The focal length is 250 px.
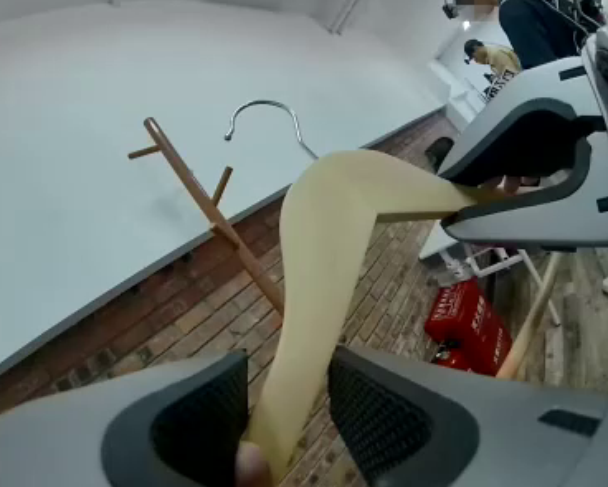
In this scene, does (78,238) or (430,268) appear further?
(430,268)

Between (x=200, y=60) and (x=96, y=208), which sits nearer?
(x=96, y=208)

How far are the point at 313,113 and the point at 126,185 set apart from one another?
3.249ft

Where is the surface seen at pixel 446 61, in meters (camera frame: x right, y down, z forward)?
(2.799, -3.421, 3.793)

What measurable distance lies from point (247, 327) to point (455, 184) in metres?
0.733

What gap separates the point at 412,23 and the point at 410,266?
401.0 centimetres

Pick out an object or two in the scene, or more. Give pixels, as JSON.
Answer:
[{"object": "hanger", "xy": [321, 269]}]

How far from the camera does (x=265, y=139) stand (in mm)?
960

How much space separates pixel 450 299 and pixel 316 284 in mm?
1252

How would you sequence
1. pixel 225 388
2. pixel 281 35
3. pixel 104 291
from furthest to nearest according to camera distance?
pixel 281 35
pixel 104 291
pixel 225 388

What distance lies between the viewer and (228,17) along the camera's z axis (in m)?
1.348

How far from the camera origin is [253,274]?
1.688 ft

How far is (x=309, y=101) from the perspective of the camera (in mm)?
1263

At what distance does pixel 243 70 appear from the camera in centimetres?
111.2

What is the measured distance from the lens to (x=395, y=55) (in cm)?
303.5

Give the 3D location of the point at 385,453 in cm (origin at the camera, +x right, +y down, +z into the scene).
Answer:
(2.8, 6.8, 6.6)

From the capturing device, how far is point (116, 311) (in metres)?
0.591

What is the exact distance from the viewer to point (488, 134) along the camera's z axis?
0.396 ft
